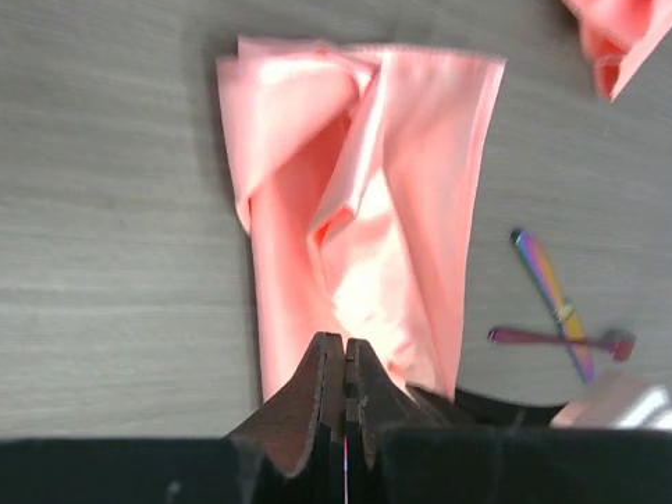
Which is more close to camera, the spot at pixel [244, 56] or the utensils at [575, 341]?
the spot at pixel [244, 56]

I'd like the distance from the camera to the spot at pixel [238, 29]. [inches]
9.7 inches

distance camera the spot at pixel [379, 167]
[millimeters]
279 millimeters

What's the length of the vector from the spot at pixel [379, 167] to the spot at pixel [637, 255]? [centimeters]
31.6 centimeters

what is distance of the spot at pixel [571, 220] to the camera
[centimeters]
40.9 centimeters

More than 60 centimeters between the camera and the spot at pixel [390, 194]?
no

